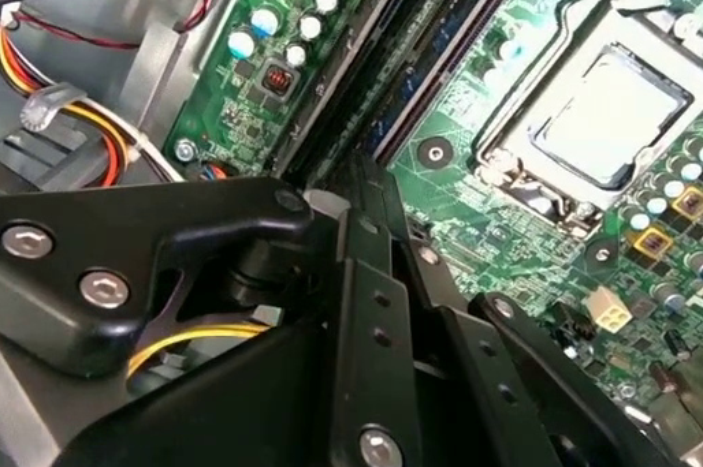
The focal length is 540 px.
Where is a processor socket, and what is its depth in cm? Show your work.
Location: (616, 86)
Opposite edges: (532, 209), (664, 14)
Size in pixels = √((664 - 532)² + (209 - 14)²) = 235 px
True size ≈ 7.1 cm
Depth = focal length × true size / size in pixels = 540 × 7.1 / 235 = 16.3 cm
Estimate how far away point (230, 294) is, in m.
0.113
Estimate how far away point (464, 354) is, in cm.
9.2
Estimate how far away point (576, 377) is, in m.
0.109
